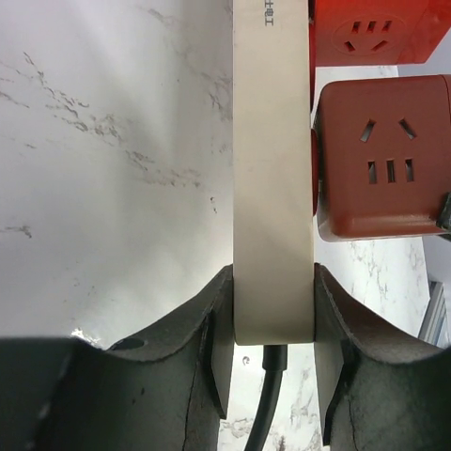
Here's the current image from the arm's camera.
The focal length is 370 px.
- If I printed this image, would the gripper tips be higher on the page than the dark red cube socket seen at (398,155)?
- Nope.
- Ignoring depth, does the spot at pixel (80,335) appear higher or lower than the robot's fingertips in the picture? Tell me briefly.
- In the picture, the spot at pixel (80,335) appears lower than the robot's fingertips.
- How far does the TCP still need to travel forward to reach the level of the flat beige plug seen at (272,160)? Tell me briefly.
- Approx. 1.9 centimetres.
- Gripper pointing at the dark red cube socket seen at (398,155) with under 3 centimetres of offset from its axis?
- Nope.
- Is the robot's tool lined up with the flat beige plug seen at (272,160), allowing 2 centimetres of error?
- Nope.
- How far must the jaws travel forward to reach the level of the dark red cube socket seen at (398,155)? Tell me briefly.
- The dark red cube socket seen at (398,155) is 1.8 centimetres ahead.
